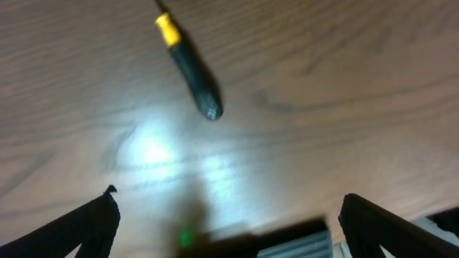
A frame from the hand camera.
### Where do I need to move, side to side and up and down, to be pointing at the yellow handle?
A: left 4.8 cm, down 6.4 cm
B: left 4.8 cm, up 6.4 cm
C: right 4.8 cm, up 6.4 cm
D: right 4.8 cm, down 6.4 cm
B

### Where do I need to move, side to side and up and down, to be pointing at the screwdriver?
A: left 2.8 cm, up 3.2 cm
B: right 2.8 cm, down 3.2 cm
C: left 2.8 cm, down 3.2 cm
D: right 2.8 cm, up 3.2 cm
A

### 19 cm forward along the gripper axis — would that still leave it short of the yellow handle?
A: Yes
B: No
B

